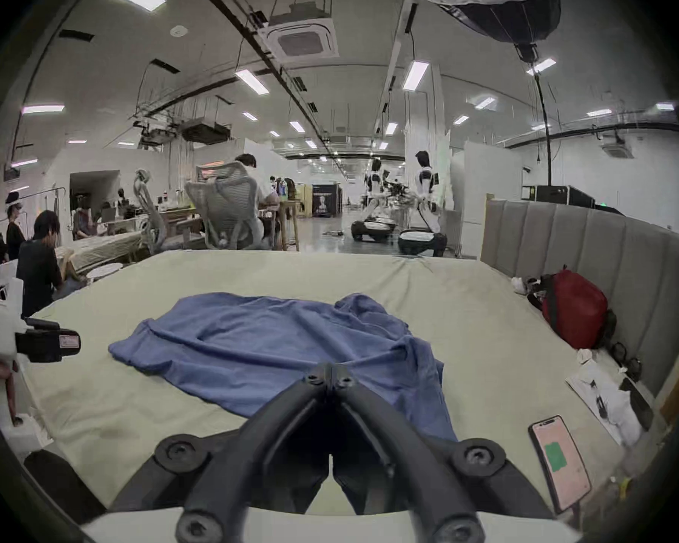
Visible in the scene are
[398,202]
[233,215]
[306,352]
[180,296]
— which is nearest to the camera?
[306,352]

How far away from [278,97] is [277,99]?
151mm

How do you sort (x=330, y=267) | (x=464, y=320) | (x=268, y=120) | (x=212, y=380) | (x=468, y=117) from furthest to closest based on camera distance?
(x=268, y=120) → (x=468, y=117) → (x=330, y=267) → (x=464, y=320) → (x=212, y=380)

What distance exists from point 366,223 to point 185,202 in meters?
2.88

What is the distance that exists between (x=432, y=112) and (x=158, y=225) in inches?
258.60

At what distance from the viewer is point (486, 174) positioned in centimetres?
241.9

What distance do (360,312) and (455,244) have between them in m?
3.17

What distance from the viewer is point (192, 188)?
3.585ft

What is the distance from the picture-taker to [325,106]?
250.76 inches

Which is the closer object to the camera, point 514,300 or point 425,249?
point 514,300

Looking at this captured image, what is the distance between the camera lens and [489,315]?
49.3 cm

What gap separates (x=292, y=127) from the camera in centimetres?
659.3

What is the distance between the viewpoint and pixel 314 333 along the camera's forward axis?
0.41 meters

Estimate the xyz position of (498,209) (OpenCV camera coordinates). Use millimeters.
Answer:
(789, -307, 848)

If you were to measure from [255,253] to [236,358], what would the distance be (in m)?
0.82

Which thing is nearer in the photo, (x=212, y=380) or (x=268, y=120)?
(x=212, y=380)

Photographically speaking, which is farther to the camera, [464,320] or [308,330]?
[464,320]

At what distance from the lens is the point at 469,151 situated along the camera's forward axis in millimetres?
2389

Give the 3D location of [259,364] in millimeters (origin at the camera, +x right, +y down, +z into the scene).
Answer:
(-136, 158, 328)

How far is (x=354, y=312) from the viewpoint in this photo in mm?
483

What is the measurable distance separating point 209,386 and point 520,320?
0.74 metres

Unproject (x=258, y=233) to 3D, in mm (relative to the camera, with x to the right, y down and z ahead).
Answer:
(-590, -276, 1474)

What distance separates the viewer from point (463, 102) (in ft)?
15.65
